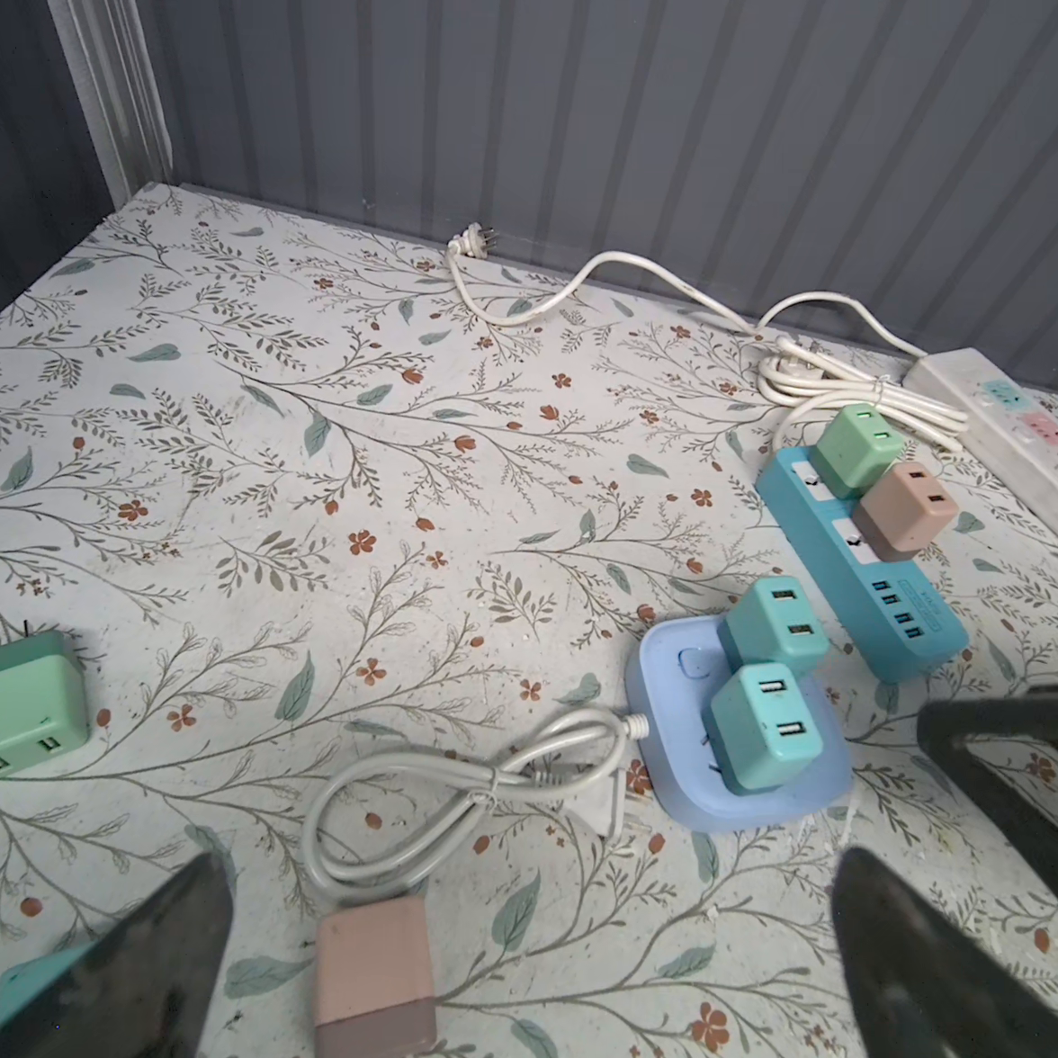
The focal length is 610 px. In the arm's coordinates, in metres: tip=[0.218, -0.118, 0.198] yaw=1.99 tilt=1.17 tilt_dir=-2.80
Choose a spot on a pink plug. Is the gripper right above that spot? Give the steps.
Pink plug: at (377, 972)
Spot straight below the gripper: (438, 1008)
Offset right in the picture ≈ -0.024 m
Offset up in the picture ≈ 0.007 m
Picture right, in the arm's axes = (cos(yaw), sin(yaw)) = (cos(1.99), sin(1.99)) = (-0.407, 0.913)
Picture up, in the arm's axes = (-sin(yaw), cos(yaw)) = (-0.913, -0.407)
Move = offset right * picture right + offset up * picture up = -0.024 * (-0.407, 0.913) + 0.007 * (-0.913, -0.407) = (0.003, -0.025) m
Goal = tip + move = (0.218, -0.118) + (0.003, -0.025) = (0.221, -0.143) m
Length of the move = sqrt(0.003^2 + (-0.025)^2) = 0.025 m
Lined up (within 0.02 m)? 0.025 >= 0.02, so no
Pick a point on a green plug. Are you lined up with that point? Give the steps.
Green plug: at (13, 703)
Spot straight below the gripper: (438, 1008)
Offset right in the picture ≈ -0.185 m
Offset up in the picture ≈ 0.094 m
Picture right, in the arm's axes = (cos(yaw), sin(yaw)) = (cos(1.99), sin(1.99)) = (-0.407, 0.913)
Picture up, in the arm's axes = (-sin(yaw), cos(yaw)) = (-0.913, -0.407)
Move = offset right * picture right + offset up * picture up = -0.185 * (-0.407, 0.913) + 0.094 * (-0.913, -0.407) = (-0.011, -0.207) m
Goal = tip + move = (0.218, -0.118) + (-0.011, -0.207) = (0.207, -0.325) m
Length of the move = sqrt((-0.011)^2 + (-0.207)^2) = 0.207 m
Lined up (within 0.02 m)? 0.207 >= 0.02, so no
